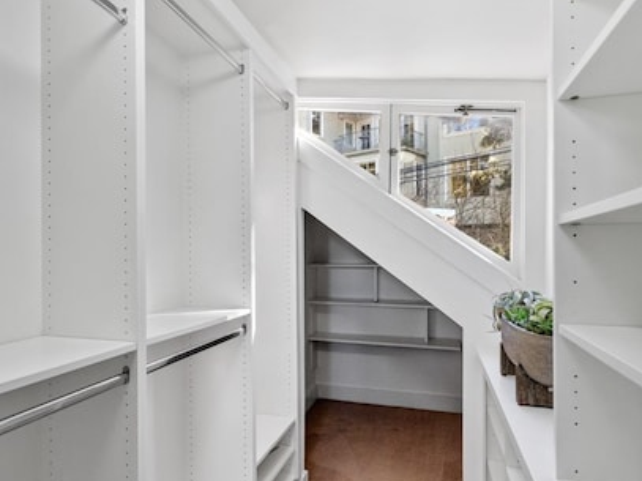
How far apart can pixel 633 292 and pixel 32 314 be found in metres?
1.55

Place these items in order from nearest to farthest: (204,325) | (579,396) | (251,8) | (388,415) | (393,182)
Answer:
(579,396) → (204,325) → (251,8) → (393,182) → (388,415)

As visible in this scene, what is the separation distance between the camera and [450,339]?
167 inches

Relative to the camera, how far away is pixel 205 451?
6.93 ft

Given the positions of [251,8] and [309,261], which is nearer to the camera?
[251,8]

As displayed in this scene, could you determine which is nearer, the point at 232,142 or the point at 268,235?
the point at 232,142

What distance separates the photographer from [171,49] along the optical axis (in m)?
2.08

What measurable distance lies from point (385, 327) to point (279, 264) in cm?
185

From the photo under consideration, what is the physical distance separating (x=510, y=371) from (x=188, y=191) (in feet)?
5.46

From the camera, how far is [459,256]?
282 cm

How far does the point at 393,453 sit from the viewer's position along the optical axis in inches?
133

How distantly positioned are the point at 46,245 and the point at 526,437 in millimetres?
1529

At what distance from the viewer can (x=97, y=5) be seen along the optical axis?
1263 millimetres

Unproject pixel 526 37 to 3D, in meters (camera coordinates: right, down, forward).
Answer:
(0.95, -0.95, 2.41)

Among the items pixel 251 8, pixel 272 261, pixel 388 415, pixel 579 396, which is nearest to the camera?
pixel 579 396

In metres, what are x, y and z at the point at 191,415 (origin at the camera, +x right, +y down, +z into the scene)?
(-0.58, 0.78, 2.13)

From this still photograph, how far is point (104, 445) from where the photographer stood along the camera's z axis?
50.3 inches

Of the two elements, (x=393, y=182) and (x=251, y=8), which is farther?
(x=393, y=182)

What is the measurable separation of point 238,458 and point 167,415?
1.17 feet

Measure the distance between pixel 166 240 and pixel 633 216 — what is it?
162cm

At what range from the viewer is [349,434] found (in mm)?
3693

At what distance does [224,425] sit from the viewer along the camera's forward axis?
2097 millimetres

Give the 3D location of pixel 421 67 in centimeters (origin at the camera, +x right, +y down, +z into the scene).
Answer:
(55, -97, 284)
